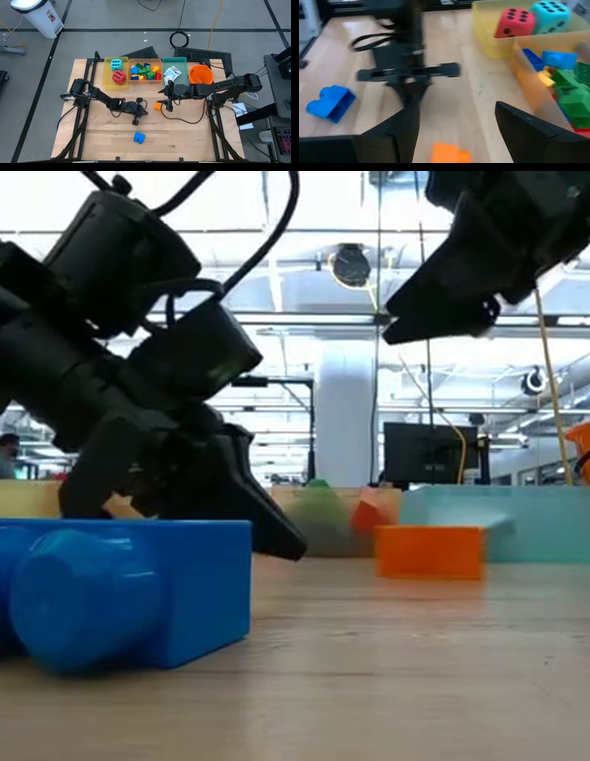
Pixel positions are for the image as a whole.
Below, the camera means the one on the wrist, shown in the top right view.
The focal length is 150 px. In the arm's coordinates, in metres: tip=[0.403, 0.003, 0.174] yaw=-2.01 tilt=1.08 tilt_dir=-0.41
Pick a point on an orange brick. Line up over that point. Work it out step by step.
Orange brick: at (451, 153)
Where the gripper would land: (457, 159)
Error right in the picture ≈ -0.008 m
Error up in the picture ≈ 0.010 m
Picture right, in the arm's axes = (cos(yaw), sin(yaw)) = (cos(-2.01), sin(-2.01)) = (-0.425, -0.905)
Picture up, in the arm's axes = (-sin(yaw), cos(yaw)) = (0.905, -0.425)
Move = error right × picture right + error up × picture up = -0.008 × (-0.425, -0.905) + 0.010 × (0.905, -0.425) = (0.012, 0.003) m
Target = tip + move = (0.403, 0.003) + (0.012, 0.003) = (0.415, 0.006) m
Distance to move = √(0.012² + 0.003²) = 0.012 m
Lined up already (within 0.02 m)? 0.012 < 0.02, so yes
